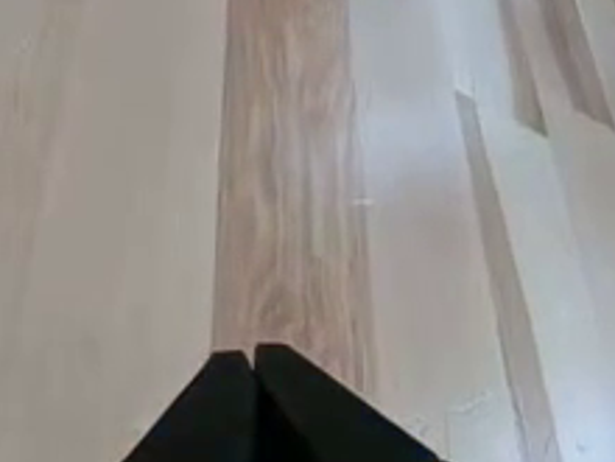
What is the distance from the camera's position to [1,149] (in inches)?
7.53

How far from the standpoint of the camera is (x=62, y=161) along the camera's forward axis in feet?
0.66

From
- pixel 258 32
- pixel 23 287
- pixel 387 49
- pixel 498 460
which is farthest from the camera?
pixel 387 49

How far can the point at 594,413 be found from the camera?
270 millimetres

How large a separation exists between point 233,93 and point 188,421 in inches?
6.94

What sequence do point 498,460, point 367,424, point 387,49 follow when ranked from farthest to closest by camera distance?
point 387,49 > point 498,460 > point 367,424

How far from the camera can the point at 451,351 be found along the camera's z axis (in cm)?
24.6

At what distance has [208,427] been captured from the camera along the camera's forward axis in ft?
0.27

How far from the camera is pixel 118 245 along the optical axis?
0.20m

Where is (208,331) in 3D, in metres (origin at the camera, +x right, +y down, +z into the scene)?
(-0.022, 0.022, 0.200)

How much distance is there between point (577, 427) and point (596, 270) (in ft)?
0.23

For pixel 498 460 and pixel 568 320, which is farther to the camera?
pixel 568 320

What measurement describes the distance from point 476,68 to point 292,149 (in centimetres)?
11.5

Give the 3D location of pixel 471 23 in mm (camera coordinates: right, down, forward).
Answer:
(61, -79, 357)

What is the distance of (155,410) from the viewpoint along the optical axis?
7.11 inches

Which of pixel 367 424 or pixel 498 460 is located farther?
pixel 498 460

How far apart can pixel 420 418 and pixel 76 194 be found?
0.10 meters

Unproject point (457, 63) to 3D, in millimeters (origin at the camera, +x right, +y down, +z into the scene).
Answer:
(52, -60, 334)

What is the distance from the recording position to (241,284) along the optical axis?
0.21 metres

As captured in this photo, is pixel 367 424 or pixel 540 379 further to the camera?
pixel 540 379

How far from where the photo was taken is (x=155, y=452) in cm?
7.5

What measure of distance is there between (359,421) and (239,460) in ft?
0.04

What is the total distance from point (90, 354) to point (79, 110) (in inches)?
2.53
